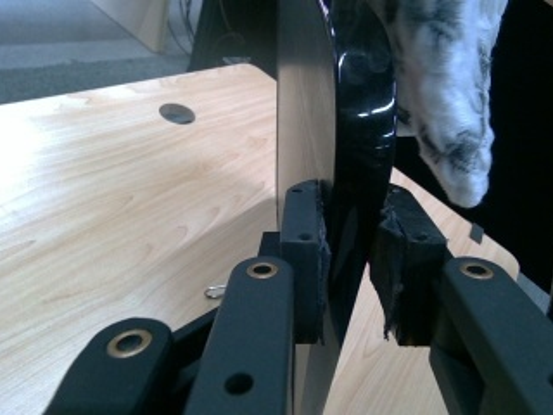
> How far off is the spot at (479, 388) from whoever took this picture? [inches] Leave out the unit.
2.6
> Range to the spot at (368, 99)? [inches] Leave out the unit.
3.1
> Estimate depth: the spot at (439, 217). [inches] Leave out the unit.
22.6
